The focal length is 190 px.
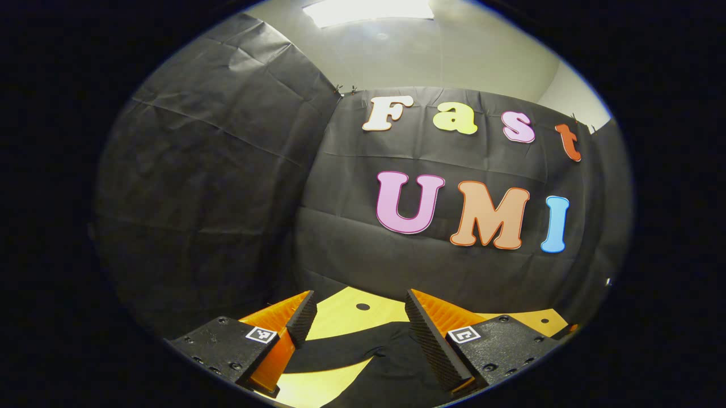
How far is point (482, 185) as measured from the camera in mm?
629

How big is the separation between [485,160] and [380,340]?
2.803 feet

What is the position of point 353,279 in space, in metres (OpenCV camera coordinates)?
(-0.046, 0.385, 0.763)

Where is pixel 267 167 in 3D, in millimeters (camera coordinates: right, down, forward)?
(-409, -189, 681)

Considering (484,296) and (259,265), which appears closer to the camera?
(484,296)

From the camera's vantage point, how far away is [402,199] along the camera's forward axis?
30.09 inches

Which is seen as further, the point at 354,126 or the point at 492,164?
the point at 354,126

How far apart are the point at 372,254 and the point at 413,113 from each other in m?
0.847

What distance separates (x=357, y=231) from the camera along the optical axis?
81.4cm

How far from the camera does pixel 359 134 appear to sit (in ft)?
3.076

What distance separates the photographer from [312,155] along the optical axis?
3.200 ft

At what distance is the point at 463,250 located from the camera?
2.019 ft

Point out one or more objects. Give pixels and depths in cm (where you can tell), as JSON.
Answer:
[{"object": "bench", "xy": [341, 314], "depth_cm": 48.0}, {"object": "booth wall", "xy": [227, 198], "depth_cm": 50.7}, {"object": "black garment", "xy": [385, 368]}]

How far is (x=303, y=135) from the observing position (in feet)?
2.797

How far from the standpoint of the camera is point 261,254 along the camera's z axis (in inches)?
27.66

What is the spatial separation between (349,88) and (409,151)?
32.40 inches

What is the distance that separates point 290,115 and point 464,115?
0.875 m

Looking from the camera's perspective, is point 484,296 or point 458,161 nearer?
point 484,296
